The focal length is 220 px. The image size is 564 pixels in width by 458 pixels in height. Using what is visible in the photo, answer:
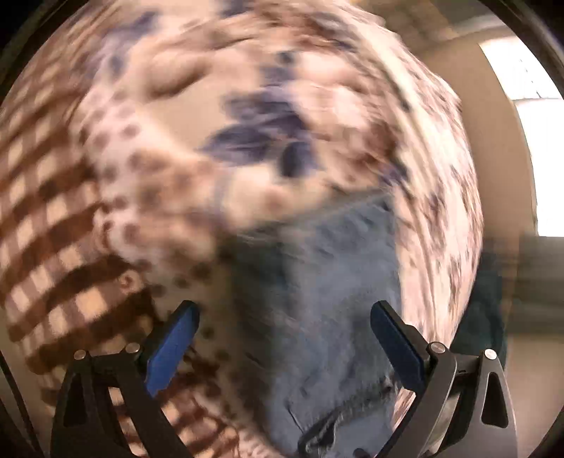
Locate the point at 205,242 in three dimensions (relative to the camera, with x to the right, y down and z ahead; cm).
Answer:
(-4.6, 0.2, 12.1)

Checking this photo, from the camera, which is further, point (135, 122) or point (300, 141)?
point (300, 141)

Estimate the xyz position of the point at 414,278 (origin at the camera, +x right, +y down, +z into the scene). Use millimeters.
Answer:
(206, 64, 294)

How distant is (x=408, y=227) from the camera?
0.277 metres

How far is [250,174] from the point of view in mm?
140

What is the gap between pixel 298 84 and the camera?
0.164m

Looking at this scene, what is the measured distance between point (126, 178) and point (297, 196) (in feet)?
0.397

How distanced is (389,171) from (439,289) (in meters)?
0.332

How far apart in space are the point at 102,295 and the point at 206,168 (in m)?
0.096

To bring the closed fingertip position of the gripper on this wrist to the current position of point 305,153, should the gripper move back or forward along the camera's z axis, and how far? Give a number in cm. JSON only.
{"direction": "forward", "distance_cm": 4.0}

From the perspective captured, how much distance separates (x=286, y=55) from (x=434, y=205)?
0.370 meters

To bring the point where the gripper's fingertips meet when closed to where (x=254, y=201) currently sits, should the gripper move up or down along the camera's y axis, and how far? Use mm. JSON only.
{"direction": "up", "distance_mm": 60}

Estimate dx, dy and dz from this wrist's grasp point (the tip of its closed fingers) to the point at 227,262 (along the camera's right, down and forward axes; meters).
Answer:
(-0.035, -0.020, 0.001)

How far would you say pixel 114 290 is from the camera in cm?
9.0

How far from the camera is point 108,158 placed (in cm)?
8.4

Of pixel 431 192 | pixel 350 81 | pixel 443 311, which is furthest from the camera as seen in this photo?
pixel 443 311

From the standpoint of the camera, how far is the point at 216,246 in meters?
0.128

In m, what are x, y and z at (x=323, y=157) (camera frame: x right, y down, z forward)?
(0.036, -0.073, 0.184)

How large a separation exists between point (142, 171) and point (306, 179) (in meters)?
0.123

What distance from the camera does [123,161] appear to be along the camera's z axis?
0.293 ft

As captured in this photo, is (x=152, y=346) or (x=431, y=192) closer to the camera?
(x=152, y=346)

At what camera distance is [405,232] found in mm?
271

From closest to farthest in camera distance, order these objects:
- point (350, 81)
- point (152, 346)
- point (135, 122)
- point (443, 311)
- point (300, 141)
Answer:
point (152, 346) → point (135, 122) → point (300, 141) → point (350, 81) → point (443, 311)

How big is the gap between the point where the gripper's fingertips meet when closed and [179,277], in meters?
0.064

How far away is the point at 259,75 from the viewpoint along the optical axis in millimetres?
139

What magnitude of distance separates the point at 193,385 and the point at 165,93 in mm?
194
